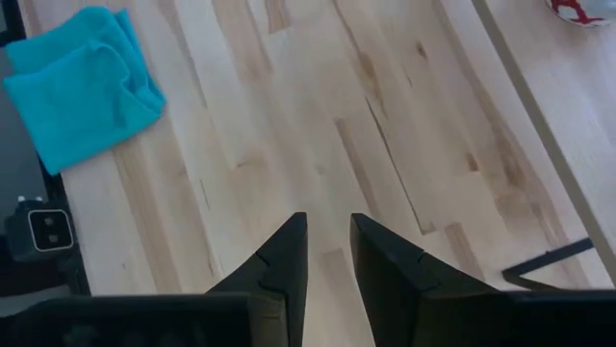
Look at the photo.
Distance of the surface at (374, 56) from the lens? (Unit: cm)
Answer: 37 centimeters
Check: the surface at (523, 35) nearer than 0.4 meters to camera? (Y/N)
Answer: Y
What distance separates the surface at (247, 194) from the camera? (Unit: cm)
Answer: 35 centimeters
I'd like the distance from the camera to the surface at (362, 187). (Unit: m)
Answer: 0.35 meters
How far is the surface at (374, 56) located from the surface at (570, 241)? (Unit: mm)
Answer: 299 millimeters
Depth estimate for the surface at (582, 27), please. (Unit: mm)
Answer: 214 millimeters
